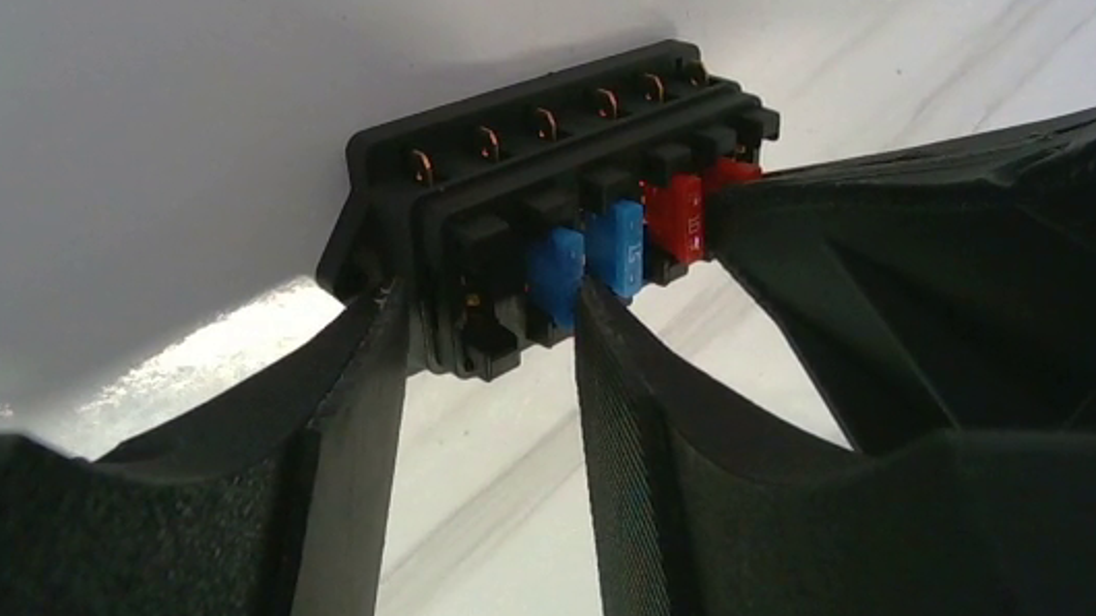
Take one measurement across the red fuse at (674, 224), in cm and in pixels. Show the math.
True size ≈ 1.8 cm
Endpoints: (673, 176), (676, 259)
Size in pixels = √((676 − 673)² + (259 − 176)²) = 83 px
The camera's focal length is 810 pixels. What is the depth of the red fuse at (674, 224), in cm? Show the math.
Depth = focal length × true size / size in pixels = 810 × 1.8 / 83 = 17.6 cm
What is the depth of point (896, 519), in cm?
3.6
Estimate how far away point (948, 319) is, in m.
0.123
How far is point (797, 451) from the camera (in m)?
0.074
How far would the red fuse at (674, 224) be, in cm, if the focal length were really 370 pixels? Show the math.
Depth = focal length × true size / size in pixels = 370 × 1.8 / 83 = 8.0 cm
